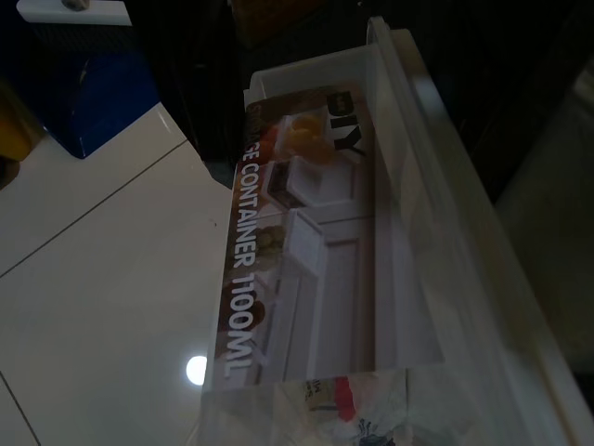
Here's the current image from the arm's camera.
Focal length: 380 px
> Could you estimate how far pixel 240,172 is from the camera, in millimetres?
Estimated at 88mm.
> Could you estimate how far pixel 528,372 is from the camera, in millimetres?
Estimated at 75mm.
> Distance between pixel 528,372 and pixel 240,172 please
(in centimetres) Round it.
It's about 7cm.
